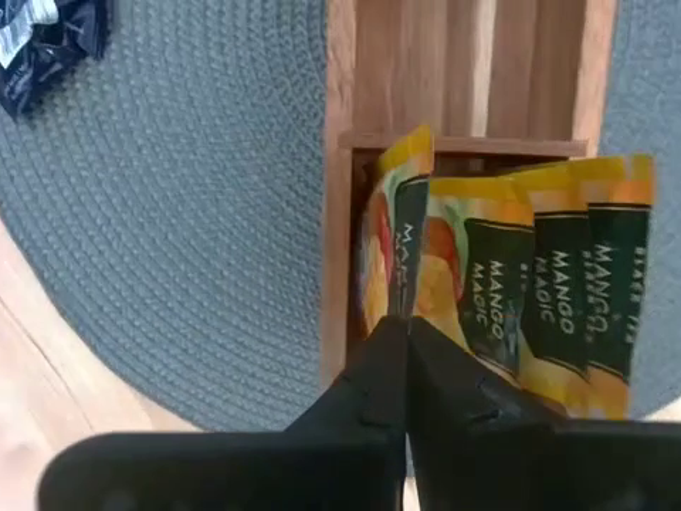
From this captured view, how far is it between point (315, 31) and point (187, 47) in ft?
0.16

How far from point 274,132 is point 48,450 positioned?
0.572 ft

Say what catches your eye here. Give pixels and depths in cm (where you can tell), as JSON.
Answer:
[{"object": "long brown wooden compartment tray", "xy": [475, 85], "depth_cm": 16.7}, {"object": "glossy yellow-orange square tea sachet", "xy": [397, 243]}]

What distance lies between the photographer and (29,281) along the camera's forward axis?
196 millimetres

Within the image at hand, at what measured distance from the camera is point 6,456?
211 millimetres

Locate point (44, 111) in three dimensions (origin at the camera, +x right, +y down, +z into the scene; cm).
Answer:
(-11.5, -5.6, 18.2)

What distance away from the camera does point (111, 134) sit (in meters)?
0.18

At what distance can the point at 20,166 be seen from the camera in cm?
18.7

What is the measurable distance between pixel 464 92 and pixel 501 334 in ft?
0.30

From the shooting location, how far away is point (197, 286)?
0.629 feet

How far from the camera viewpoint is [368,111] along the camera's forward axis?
0.559 feet

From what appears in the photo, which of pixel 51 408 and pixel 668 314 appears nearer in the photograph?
pixel 668 314

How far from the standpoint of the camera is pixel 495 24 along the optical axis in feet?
0.53

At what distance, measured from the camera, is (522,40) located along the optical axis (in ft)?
0.53

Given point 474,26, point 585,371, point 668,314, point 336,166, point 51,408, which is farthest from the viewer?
point 51,408

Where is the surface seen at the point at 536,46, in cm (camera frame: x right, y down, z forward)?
(6.9, -7.4, 15.9)

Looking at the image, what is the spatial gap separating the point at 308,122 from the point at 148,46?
67mm
